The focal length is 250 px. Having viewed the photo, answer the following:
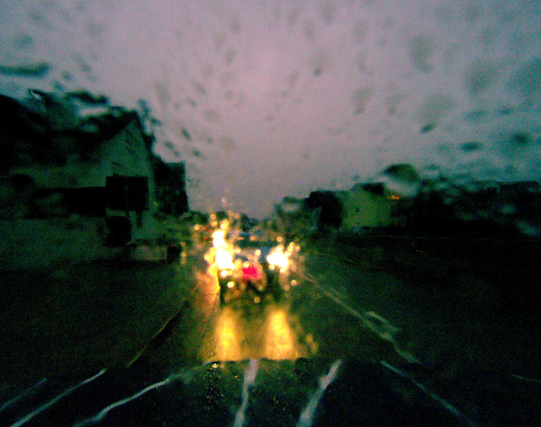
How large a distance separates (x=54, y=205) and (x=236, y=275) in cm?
1046

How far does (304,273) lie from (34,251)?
1151cm

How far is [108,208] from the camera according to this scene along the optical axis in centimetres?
1052

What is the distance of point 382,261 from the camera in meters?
10.8

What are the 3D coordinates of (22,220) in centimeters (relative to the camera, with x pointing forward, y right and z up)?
(1015, -1058, -31)

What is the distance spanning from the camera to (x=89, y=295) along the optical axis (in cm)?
629

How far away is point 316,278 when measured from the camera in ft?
27.7

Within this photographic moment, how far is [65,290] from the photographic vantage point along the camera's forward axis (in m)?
6.63

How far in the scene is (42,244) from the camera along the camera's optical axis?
10281mm

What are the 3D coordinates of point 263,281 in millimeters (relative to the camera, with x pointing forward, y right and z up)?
(6205, -168, -1713)

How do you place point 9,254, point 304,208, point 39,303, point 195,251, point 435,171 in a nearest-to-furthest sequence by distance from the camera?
point 39,303 < point 9,254 < point 195,251 < point 435,171 < point 304,208

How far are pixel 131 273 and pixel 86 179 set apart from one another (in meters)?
7.74

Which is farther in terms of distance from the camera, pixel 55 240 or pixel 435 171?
pixel 435 171

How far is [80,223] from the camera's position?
10588 millimetres

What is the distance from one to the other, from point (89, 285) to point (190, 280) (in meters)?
3.06

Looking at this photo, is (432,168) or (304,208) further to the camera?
(304,208)

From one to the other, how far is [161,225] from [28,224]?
69.4 ft

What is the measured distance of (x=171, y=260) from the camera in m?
13.8

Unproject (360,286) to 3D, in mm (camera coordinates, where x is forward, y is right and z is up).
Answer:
(7275, 2593, -2113)

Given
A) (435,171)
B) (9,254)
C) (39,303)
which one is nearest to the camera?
(39,303)

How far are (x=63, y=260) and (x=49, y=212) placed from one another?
2.16m

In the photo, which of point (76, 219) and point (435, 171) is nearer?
point (76, 219)

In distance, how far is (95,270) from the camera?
966 centimetres
